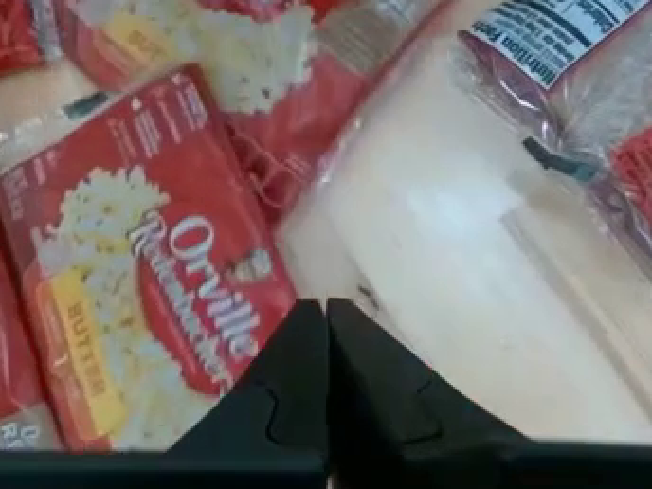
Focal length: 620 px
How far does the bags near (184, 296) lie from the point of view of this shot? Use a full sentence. The range from the camera to the bags near (184, 296) is 8.5 inches.
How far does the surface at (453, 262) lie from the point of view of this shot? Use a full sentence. The range from the camera to the surface at (453, 262) is 8.6 inches.
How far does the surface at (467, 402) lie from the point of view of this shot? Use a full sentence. The range from the camera to the surface at (467, 402) is 2.8 inches.
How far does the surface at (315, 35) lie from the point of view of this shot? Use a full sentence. The range from the camera to the surface at (315, 35) is 9.0 inches.
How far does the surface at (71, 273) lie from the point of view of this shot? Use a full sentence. The range from the camera to the surface at (71, 273) is 8.7 inches.
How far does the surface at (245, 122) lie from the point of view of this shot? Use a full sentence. The range from the camera to the surface at (245, 122) is 9.0 inches.
